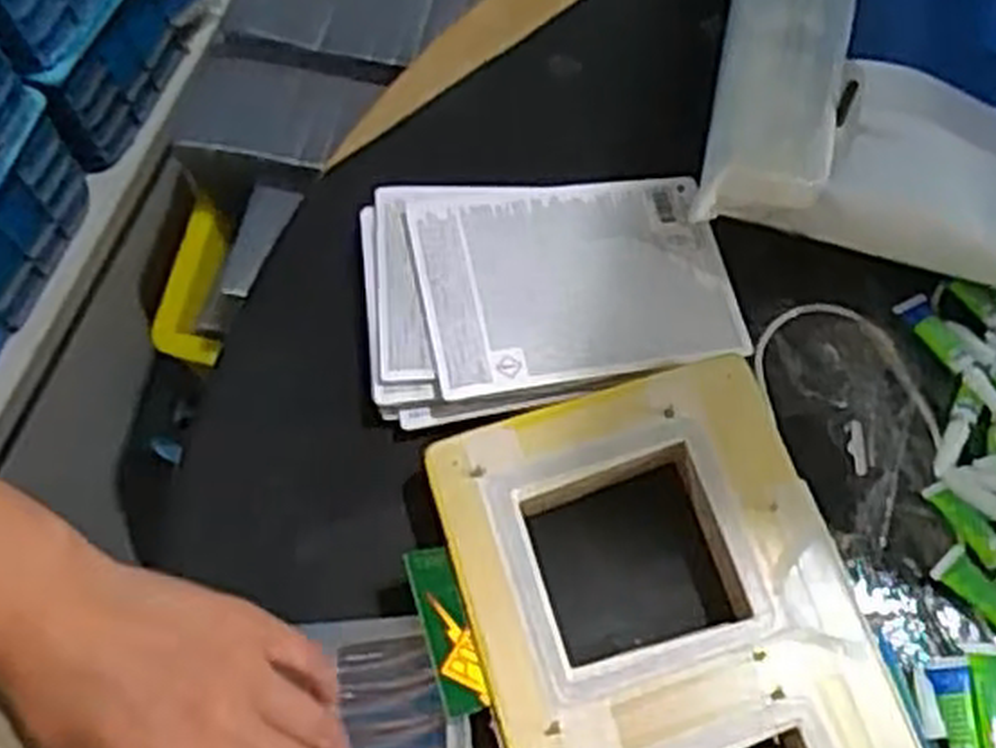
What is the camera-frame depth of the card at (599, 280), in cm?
57.9
